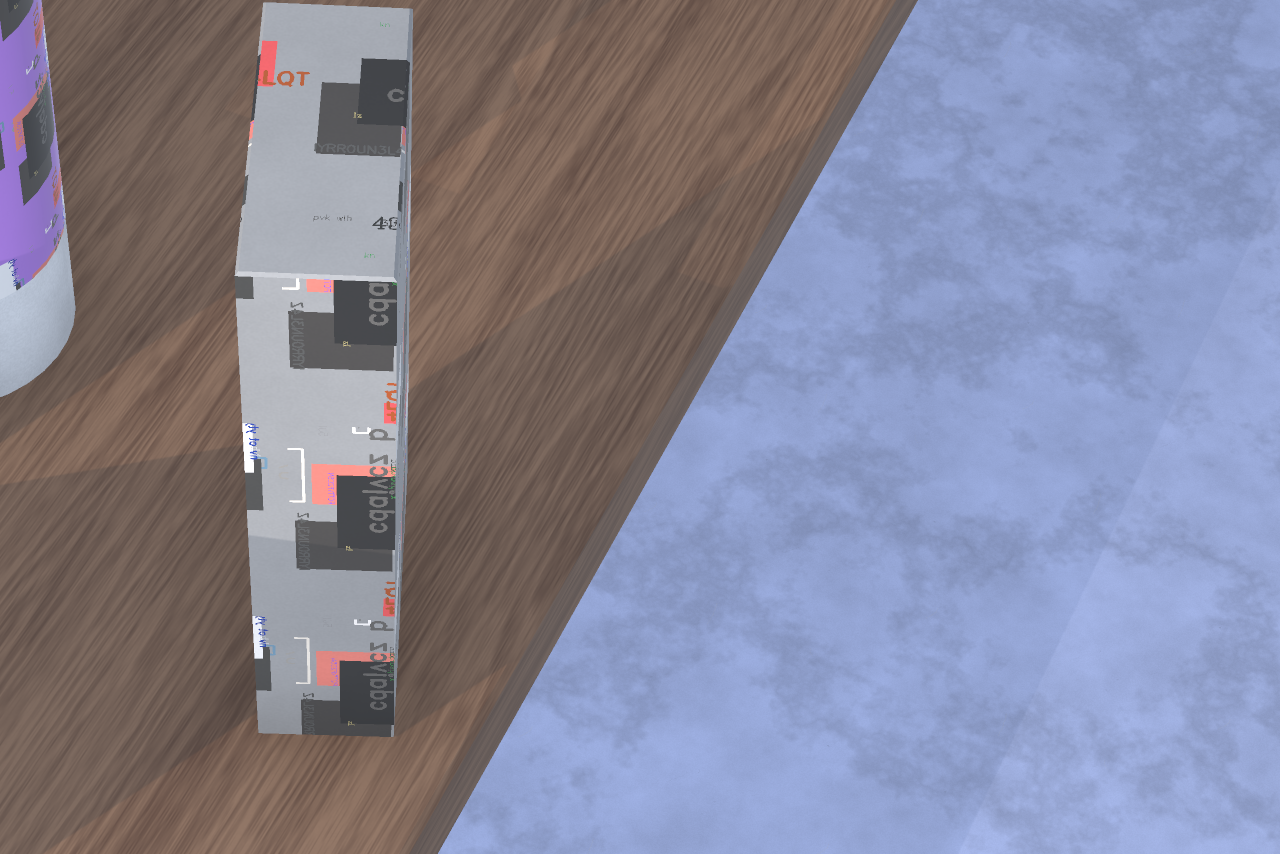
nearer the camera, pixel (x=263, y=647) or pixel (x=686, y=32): pixel (x=263, y=647)
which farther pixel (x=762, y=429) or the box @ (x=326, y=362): pixel (x=762, y=429)
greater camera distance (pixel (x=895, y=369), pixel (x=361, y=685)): pixel (x=895, y=369)
